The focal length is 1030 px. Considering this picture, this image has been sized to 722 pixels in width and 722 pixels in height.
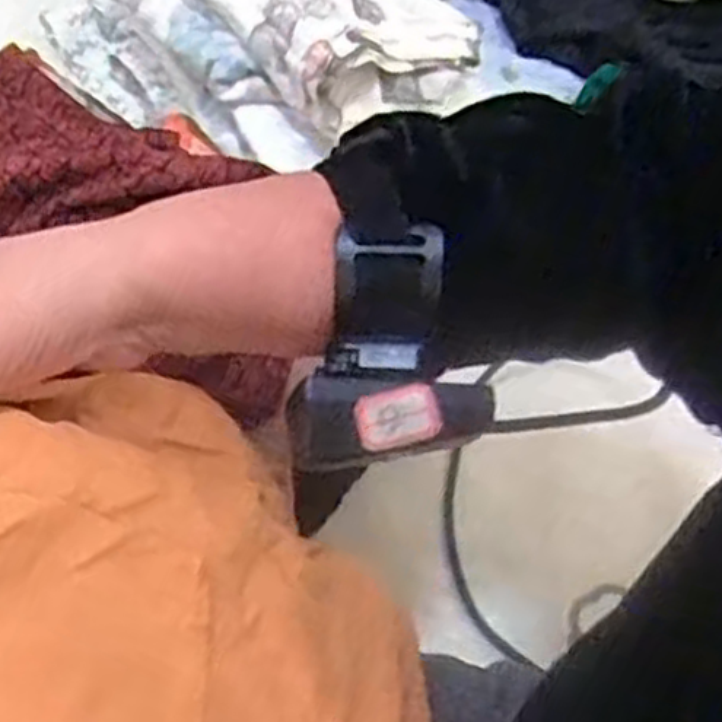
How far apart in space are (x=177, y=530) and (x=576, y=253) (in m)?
0.160

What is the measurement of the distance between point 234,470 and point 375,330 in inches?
3.10

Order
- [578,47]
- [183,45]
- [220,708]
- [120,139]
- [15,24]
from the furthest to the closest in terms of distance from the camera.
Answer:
[578,47]
[15,24]
[183,45]
[120,139]
[220,708]

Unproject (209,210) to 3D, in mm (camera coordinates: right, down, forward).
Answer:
(-51, -50, 344)

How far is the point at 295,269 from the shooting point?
1.129ft

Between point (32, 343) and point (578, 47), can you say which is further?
point (578, 47)

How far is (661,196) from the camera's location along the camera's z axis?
33.3 cm

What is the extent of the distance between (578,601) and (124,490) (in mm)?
294

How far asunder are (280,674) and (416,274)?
13.9cm

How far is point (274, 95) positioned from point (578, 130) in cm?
26.9

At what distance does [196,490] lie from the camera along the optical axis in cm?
36.7

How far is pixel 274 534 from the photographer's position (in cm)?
38.0

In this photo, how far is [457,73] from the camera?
63.4 centimetres

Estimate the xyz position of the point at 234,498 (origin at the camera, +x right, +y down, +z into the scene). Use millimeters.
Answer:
(-47, 51, 378)

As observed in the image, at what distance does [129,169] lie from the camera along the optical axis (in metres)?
0.467

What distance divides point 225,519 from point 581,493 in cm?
25.4

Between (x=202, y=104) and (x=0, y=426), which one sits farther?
(x=202, y=104)

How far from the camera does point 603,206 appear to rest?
1.121 ft

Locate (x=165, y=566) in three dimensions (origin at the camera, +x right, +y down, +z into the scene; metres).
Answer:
(-0.065, 0.068, 0.335)

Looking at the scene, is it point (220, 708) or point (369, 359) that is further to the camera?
point (369, 359)

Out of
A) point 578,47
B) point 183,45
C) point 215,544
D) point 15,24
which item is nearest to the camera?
point 215,544

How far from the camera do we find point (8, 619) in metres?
0.298

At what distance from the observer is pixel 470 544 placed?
54.6 cm
